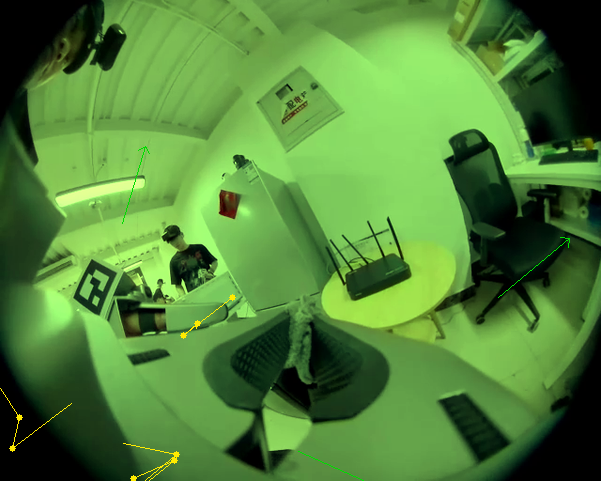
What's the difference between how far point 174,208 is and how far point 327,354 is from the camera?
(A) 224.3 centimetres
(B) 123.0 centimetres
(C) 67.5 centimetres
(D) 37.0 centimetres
(A) 224.3 centimetres
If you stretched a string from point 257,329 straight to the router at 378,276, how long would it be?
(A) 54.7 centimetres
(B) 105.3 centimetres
(A) 54.7 centimetres
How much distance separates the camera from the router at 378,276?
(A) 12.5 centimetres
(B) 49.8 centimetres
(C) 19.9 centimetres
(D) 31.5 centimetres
(B) 49.8 centimetres
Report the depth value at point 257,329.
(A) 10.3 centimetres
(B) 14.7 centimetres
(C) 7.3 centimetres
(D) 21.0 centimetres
(C) 7.3 centimetres
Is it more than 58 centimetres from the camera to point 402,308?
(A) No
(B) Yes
(A) No
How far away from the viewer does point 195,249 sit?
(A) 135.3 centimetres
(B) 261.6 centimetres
(A) 135.3 centimetres
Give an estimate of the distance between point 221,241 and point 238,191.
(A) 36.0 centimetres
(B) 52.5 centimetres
(A) 36.0 centimetres
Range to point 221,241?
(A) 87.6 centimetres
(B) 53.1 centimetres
(A) 87.6 centimetres
